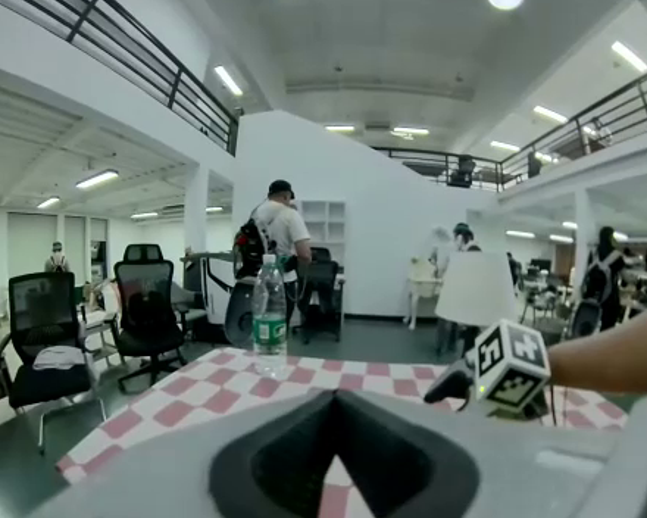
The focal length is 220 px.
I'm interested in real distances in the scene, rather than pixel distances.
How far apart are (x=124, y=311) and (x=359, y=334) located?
7.962 feet

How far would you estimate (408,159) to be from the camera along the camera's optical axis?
4.58 metres

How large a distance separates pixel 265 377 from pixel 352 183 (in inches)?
119.21

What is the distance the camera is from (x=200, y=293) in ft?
7.16

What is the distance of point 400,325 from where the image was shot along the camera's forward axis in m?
2.94

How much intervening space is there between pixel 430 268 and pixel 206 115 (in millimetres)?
3894

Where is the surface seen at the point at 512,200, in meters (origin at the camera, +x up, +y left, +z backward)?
(1.278, -3.807, -3.654)

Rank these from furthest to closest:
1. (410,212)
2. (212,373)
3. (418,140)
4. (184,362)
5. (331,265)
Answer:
1. (418,140)
2. (410,212)
3. (331,265)
4. (184,362)
5. (212,373)

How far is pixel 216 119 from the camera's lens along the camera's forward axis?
3.35m

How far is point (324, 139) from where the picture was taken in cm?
317.4

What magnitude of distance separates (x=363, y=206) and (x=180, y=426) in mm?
3128

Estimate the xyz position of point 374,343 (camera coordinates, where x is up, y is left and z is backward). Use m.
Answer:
(-0.953, -0.577, -2.347)

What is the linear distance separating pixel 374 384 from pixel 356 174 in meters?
3.08

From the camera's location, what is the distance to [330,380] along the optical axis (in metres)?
0.52

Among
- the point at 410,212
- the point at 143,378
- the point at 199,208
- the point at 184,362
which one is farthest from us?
the point at 410,212

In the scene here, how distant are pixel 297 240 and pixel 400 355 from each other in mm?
1543

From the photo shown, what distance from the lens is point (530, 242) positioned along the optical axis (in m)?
4.79

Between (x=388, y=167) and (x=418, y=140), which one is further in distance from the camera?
(x=418, y=140)

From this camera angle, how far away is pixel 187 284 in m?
2.23

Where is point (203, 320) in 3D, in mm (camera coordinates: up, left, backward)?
(-643, 1310, -2179)

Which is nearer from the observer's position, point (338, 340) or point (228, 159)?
point (338, 340)

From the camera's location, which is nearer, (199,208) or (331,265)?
(331,265)

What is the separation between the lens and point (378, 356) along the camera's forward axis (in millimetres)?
2012
